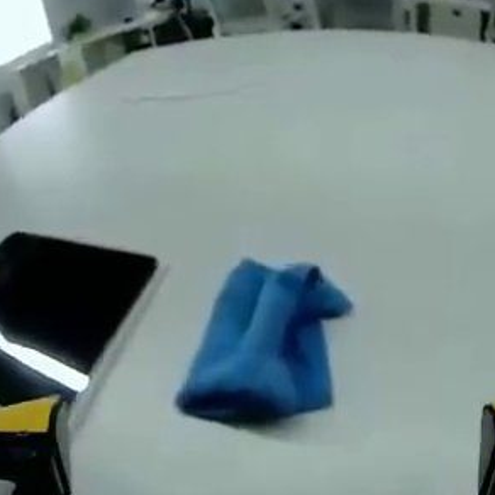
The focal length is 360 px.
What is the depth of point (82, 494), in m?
0.143
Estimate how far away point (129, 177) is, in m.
0.387
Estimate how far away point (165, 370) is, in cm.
20.1
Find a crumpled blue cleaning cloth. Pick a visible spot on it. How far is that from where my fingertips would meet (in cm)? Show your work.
Where the fingertips would meet: pixel (287, 392), depth ≈ 12.8 cm
Crumpled blue cleaning cloth: pixel (258, 344), depth ≈ 17.0 cm
Ahead = object depth - fingertip depth = 17.0 - 12.8 = 4.2 cm
Right of the fingertips ≈ -1.1 cm
Down from the fingertips ≈ -0.7 cm
Distance = √(ahead² + right² + down²) = √(4.2² + (-1.1)² + (-0.7)²) = 4.4 cm
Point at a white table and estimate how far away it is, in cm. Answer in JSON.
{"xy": [460, 189], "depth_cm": 28.5}
